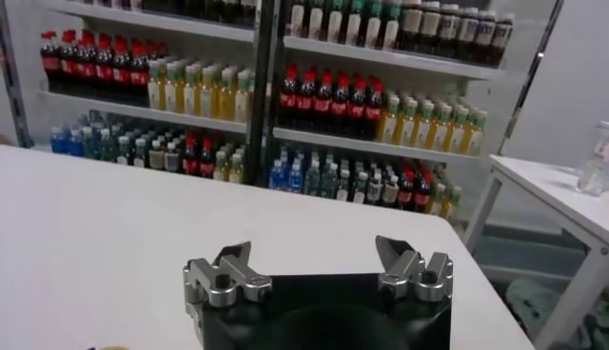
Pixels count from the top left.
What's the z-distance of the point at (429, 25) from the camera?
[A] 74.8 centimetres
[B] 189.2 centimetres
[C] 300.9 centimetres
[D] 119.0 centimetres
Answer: D
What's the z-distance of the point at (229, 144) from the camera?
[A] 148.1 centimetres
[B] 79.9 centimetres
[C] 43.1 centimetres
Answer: A
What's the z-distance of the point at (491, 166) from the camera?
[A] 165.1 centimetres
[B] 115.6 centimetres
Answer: B
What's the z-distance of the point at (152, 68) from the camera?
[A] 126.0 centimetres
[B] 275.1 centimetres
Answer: A
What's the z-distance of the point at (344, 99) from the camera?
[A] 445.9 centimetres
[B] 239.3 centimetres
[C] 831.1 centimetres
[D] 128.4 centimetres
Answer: D
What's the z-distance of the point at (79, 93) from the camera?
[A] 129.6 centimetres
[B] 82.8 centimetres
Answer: A
